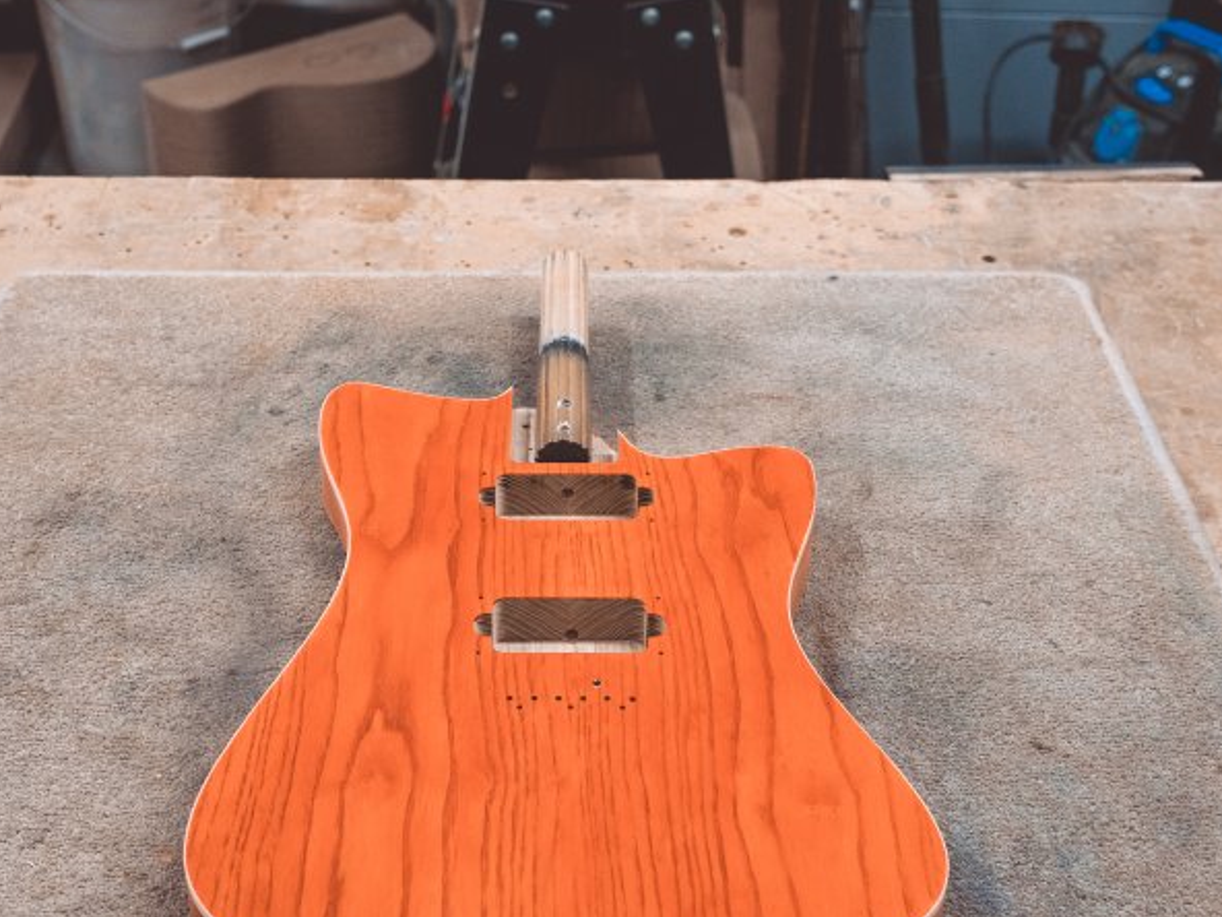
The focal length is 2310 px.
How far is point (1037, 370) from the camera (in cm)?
144.3
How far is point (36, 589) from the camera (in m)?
1.30
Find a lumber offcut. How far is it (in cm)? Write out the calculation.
Position in the image: (302, 108)
Edges: (147, 131), (434, 87)
Span in the image = √((434 - 147)² + (131 - 87)²) = 290 px
True span ≈ 28.8 cm
Distance = focal length · true span / span in the image = 2310 · 28.8 / 290 = 229.4 cm
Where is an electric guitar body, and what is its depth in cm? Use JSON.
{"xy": [556, 759], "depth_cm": 115.2}
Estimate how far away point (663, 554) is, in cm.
125.4
